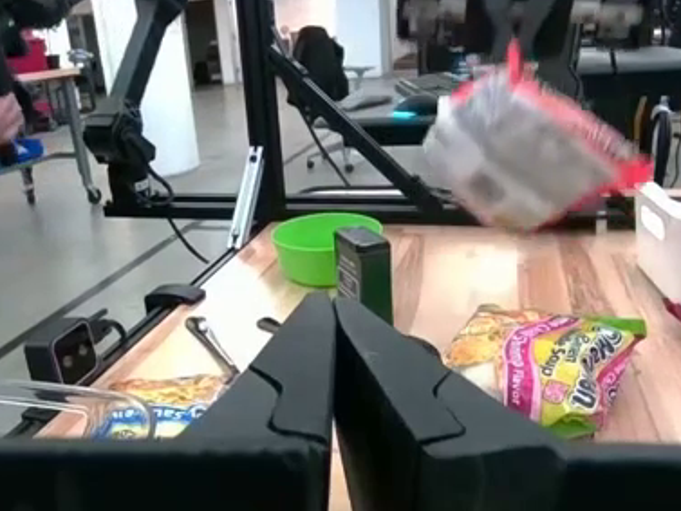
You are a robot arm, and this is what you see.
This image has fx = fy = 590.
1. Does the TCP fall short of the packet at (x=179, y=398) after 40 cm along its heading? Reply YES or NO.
NO
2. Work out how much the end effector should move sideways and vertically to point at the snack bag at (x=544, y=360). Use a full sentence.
The in-plane displacement between the gripper axis and the snack bag at (x=544, y=360) amounts to 15.5 cm right and 15.3 cm down.
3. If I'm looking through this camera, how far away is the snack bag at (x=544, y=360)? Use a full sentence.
The snack bag at (x=544, y=360) has a depth from the camera of 36.6 cm.
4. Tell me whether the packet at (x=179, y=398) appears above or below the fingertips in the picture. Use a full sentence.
The packet at (x=179, y=398) appears below the fingertips in the picture.
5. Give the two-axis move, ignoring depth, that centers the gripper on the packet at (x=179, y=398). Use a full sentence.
For a straight-on approach to the packet at (x=179, y=398), shift the end effector 7.3 cm left and 17.5 cm down.
